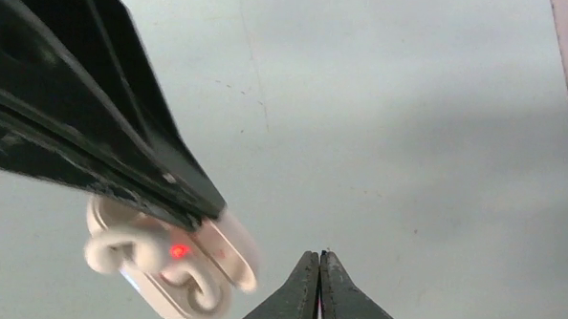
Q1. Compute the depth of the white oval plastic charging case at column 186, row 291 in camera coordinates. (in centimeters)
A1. 15.2 centimeters.

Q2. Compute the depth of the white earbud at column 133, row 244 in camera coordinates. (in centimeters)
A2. 14.2 centimeters.

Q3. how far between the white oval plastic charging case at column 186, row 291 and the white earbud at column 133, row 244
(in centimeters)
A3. 2.6 centimeters.

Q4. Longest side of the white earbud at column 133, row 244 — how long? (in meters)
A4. 0.027 meters.

